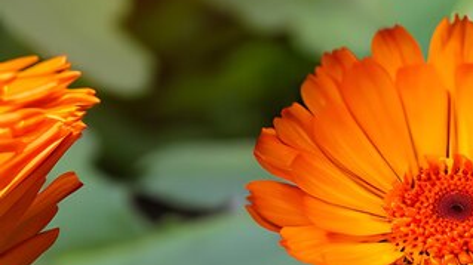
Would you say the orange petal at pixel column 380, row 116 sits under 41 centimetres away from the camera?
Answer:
Yep.
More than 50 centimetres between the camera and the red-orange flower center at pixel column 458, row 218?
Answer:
Nope.
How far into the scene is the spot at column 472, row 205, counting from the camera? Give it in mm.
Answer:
Around 258 millimetres.
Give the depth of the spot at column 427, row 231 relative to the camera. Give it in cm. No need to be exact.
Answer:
26 centimetres.
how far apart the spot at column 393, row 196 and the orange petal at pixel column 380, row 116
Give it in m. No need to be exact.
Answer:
Close to 0.01 metres.
